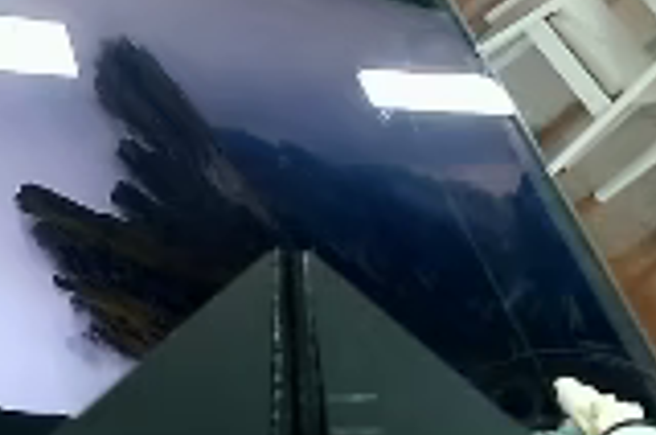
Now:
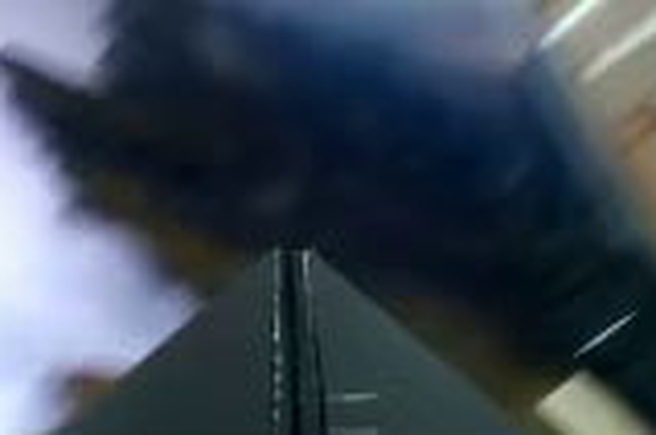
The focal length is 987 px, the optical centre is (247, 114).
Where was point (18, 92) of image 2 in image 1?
[37, 223]
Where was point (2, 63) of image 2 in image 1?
[22, 197]
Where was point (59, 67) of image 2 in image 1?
[76, 200]
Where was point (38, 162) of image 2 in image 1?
[56, 288]
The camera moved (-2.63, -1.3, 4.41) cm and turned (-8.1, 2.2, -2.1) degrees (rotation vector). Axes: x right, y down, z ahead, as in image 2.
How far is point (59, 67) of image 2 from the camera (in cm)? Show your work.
In image 1: (76, 200)
Lens distortion: small
With the camera's turn undone = (76, 200) rotated by (8.1, -2.2, 2.1) degrees = (36, 53)
Parallax in x = 36 - 59 = -23 px
Pixels from centre = 36 - 247 = -211 px
Depth = (focal length * move right - pixels from centre * move ahead) / parallax = (987 * (-2.63) - (-211) * 4.41) / (-23) = (-2595.81 - (-930.51)) / (-23) = -1665.3 / (-23) = 72.4 cm
